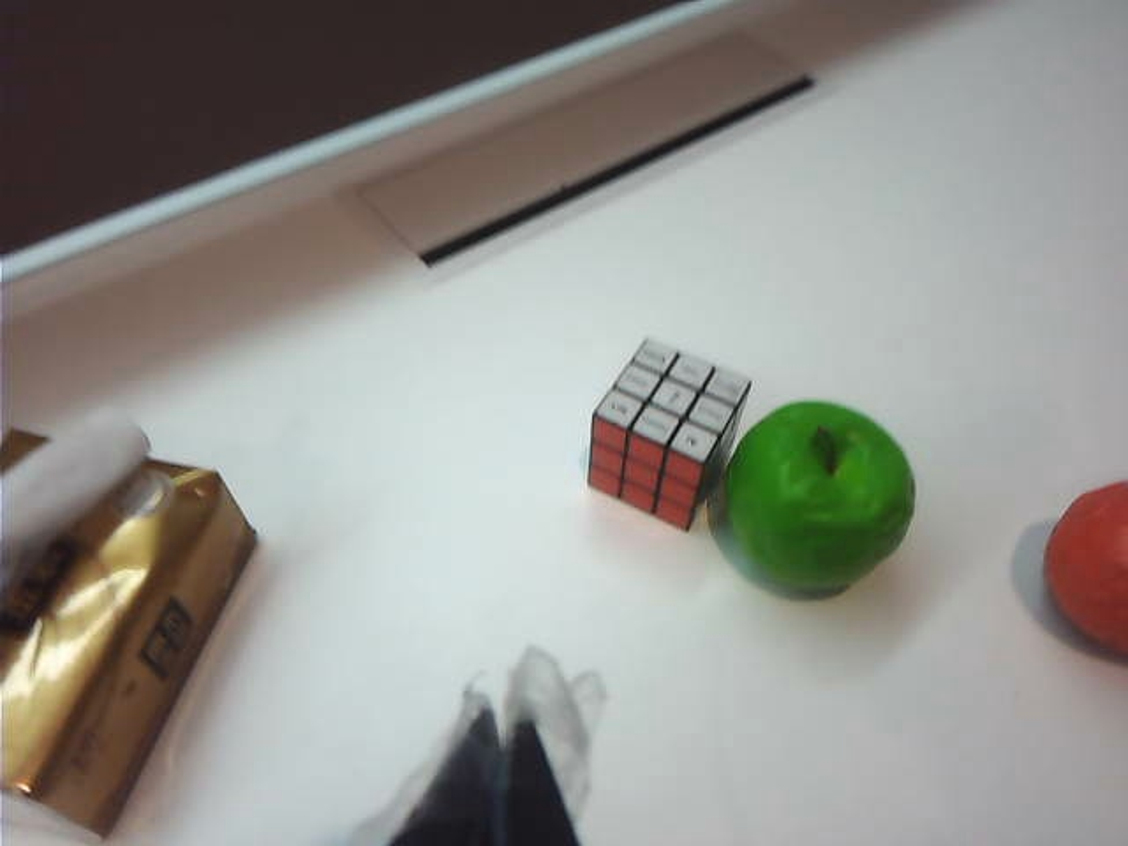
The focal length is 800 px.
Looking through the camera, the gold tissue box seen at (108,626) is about 11.7 in away.
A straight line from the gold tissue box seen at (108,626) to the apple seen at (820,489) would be 11.0 in long.
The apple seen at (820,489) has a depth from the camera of 13.0 in.
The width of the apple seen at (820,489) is 3.2 in.
